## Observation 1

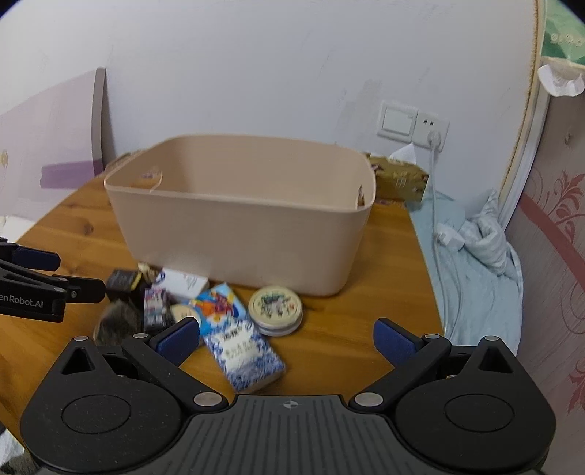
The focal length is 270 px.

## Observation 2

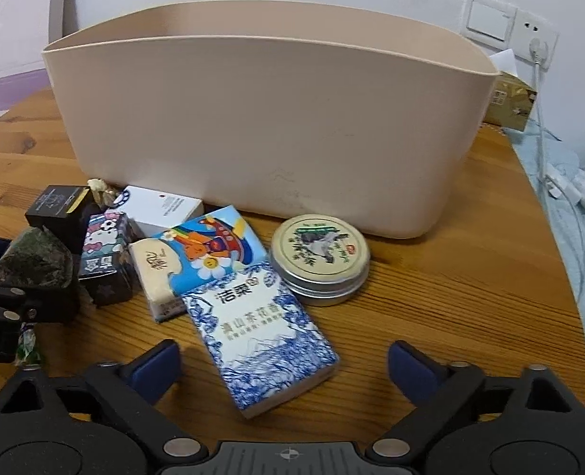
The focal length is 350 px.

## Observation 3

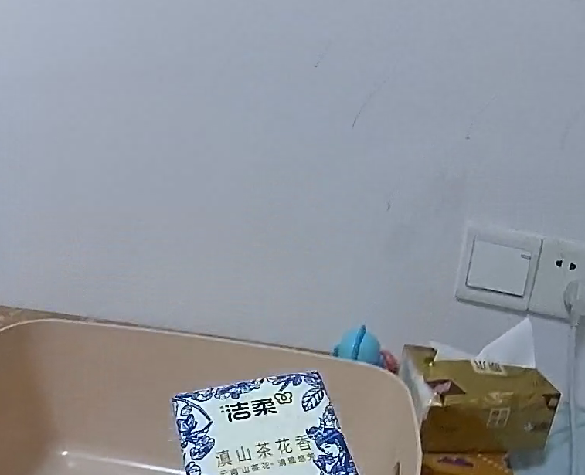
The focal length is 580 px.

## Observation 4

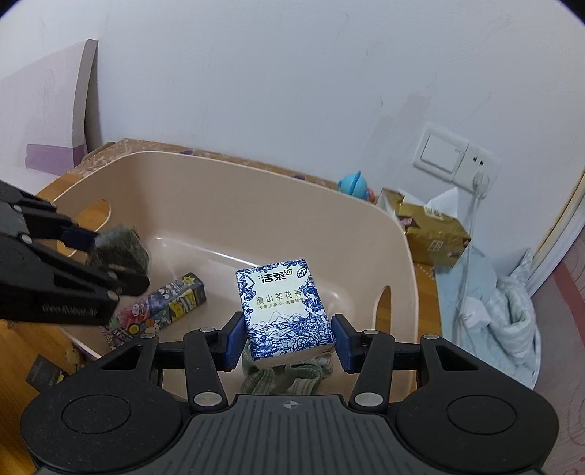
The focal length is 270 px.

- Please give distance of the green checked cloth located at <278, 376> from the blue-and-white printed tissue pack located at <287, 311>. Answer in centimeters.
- approximately 9.0 centimetres
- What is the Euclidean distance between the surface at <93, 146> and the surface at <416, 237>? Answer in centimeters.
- approximately 86.3 centimetres
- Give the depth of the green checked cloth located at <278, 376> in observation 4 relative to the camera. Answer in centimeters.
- approximately 19.9 centimetres
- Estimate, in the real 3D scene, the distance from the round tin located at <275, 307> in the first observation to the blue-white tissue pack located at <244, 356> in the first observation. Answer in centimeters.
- approximately 6.2 centimetres
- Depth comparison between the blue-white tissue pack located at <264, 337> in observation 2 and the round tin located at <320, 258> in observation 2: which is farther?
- the round tin
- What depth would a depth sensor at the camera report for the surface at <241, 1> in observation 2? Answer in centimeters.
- approximately 29.7 centimetres
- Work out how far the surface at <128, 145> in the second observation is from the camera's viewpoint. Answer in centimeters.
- approximately 20.2 centimetres
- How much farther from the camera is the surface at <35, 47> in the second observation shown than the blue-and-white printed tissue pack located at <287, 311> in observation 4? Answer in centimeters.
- 41.0 centimetres
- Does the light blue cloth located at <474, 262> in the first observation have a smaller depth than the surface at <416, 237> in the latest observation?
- no
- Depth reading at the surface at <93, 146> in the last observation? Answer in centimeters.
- approximately 61.0 centimetres
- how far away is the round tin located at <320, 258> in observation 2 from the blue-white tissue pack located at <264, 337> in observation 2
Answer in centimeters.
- approximately 5.5 centimetres
